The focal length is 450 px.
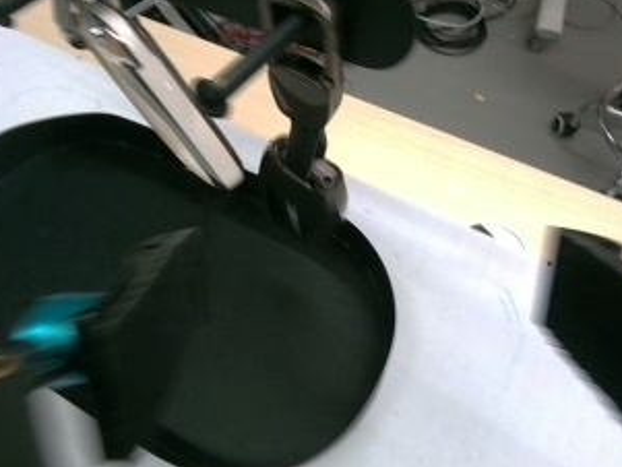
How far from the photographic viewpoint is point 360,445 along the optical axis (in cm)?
22.5

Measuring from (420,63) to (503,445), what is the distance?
126.0 cm

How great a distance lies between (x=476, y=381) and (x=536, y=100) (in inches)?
46.71

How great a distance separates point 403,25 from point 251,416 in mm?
202

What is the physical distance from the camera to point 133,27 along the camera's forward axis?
0.433 ft

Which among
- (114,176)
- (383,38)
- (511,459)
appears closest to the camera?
(383,38)

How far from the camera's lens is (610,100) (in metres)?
1.027

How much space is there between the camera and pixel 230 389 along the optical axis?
24.1 cm

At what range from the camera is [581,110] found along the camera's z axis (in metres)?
1.092

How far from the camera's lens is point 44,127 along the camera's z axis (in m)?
0.313

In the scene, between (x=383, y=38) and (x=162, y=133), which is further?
(x=162, y=133)

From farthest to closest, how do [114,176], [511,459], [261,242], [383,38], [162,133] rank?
[114,176] → [261,242] → [511,459] → [162,133] → [383,38]

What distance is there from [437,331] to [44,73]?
0.370 meters

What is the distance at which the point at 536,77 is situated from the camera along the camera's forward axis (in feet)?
4.098

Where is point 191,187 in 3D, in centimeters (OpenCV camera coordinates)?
(-8.1, -3.1, 30.7)

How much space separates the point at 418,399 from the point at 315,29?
0.194 metres

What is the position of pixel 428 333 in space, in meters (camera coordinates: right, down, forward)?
(0.067, 0.057, 0.251)

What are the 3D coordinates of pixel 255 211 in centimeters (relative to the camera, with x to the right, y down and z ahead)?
(-3.6, -1.4, 29.4)

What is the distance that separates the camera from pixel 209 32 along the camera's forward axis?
1.328 meters

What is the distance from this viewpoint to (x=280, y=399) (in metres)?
0.237

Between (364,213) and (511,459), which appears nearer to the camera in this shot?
(511,459)

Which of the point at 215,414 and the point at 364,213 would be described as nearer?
the point at 215,414

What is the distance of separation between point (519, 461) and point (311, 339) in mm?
121
